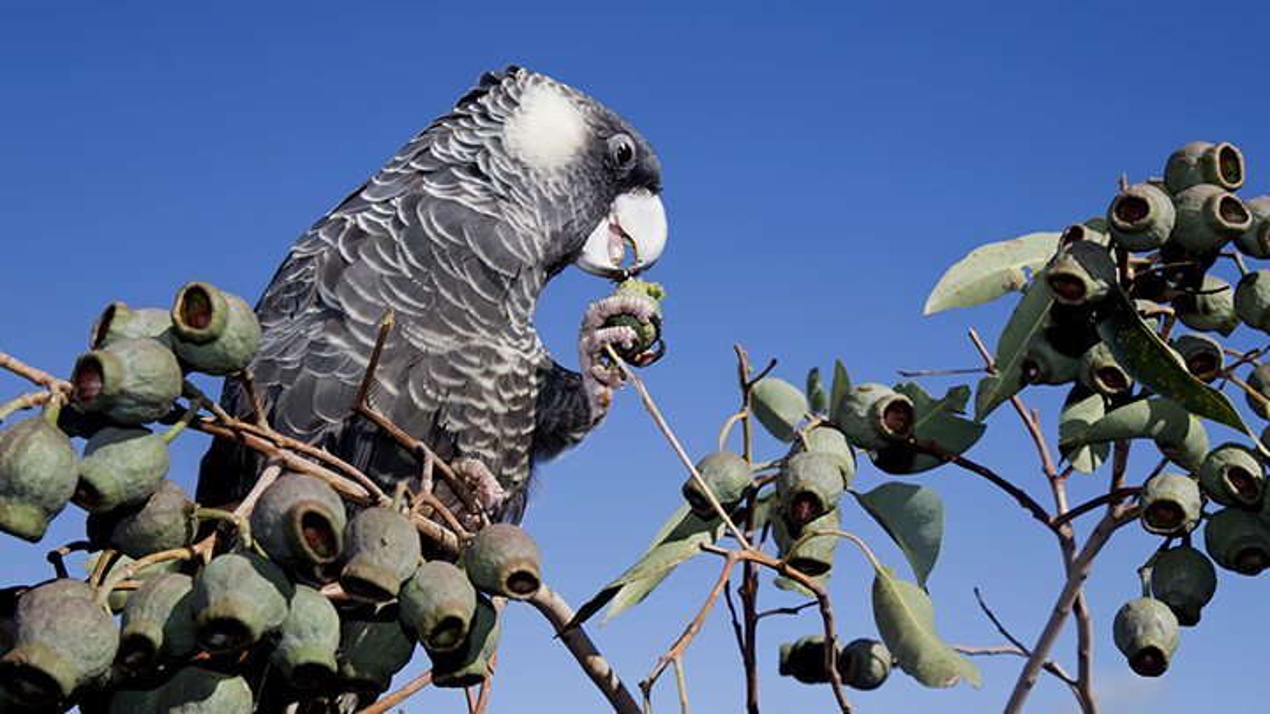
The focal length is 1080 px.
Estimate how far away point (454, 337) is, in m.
0.592
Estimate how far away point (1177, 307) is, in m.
0.377
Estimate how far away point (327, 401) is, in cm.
55.0
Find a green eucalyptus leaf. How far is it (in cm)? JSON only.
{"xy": [1163, 367], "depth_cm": 33.6}
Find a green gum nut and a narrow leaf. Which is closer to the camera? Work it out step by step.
Green gum nut: at (127, 381), depth: about 30.5 cm
Narrow leaf: at (992, 272), depth: about 40.2 cm
Comparison: 30.5 < 40.2
Answer: green gum nut
